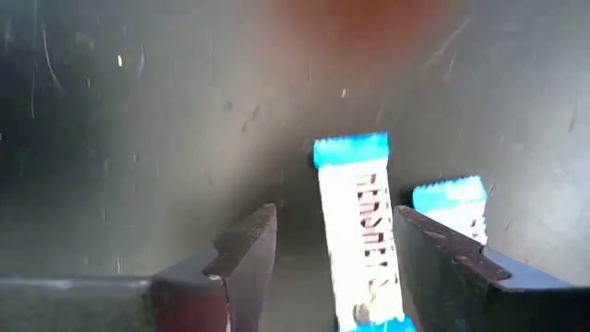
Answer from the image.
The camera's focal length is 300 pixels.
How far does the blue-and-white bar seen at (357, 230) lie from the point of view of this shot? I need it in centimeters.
About 13.9 centimeters
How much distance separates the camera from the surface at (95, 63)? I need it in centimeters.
About 13.1 centimeters
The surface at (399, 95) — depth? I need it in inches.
About 5.6 inches
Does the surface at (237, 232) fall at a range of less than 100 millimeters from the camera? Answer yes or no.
Yes
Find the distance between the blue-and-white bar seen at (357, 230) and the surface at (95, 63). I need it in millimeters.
About 140 millimeters
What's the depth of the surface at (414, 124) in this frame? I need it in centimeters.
About 14.3 centimeters
